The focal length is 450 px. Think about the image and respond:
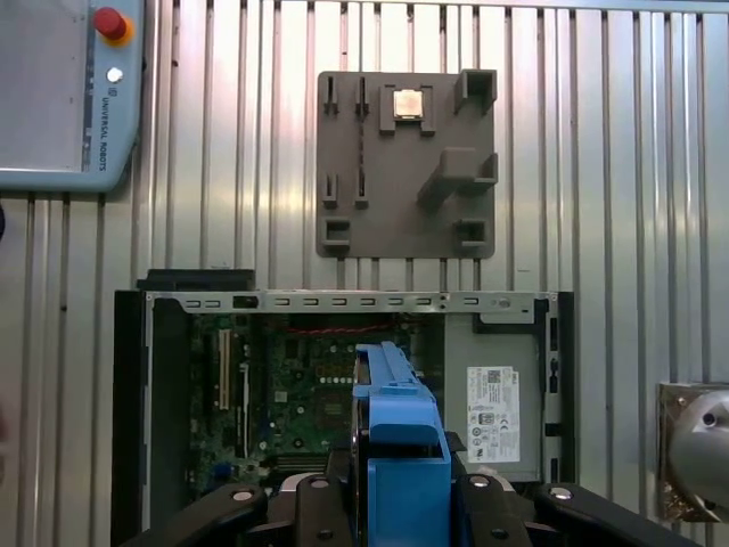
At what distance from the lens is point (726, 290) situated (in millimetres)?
540

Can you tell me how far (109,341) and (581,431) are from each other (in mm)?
563

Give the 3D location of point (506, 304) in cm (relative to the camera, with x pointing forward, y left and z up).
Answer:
(35.8, -11.4, -2.0)

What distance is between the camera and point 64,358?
517 millimetres

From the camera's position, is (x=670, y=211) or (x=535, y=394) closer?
(x=535, y=394)

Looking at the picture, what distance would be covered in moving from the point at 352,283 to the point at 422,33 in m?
0.313

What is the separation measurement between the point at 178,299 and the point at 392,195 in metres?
0.275

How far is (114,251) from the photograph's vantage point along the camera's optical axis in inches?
20.57

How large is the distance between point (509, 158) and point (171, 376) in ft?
1.449

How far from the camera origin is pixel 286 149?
1.740ft

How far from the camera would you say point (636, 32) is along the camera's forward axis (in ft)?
1.805

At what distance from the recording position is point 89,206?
524 millimetres

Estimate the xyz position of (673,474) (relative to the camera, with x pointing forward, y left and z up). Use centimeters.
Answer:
(52.2, -36.4, -22.8)

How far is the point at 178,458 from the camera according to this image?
17.62 inches

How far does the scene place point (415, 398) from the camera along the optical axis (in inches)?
5.15

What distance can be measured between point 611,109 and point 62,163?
2.109 feet

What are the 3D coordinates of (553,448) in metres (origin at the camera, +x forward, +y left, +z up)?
(0.358, -0.152, -0.135)

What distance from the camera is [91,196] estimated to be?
0.524m

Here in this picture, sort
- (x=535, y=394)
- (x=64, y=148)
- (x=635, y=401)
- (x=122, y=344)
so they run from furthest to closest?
(x=635, y=401) > (x=64, y=148) > (x=535, y=394) > (x=122, y=344)

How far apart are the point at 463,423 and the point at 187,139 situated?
43.5 centimetres

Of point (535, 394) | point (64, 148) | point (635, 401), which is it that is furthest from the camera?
point (635, 401)

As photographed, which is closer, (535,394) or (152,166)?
(535,394)

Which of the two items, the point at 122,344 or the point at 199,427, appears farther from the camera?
the point at 199,427
